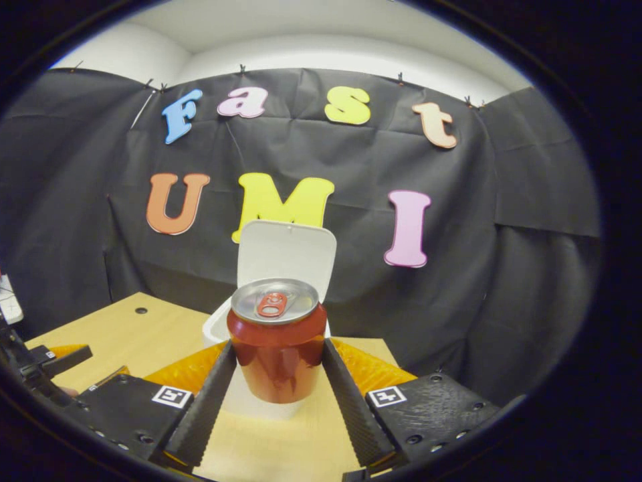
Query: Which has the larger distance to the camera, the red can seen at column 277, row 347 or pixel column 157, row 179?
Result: Pixel column 157, row 179
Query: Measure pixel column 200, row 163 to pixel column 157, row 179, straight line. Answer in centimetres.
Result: 23.3 centimetres
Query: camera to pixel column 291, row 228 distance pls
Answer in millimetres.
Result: 400 millimetres
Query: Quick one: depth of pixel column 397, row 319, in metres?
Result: 0.741 metres
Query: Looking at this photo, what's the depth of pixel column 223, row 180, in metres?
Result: 0.732 metres
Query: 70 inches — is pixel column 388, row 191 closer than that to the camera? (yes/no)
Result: Yes
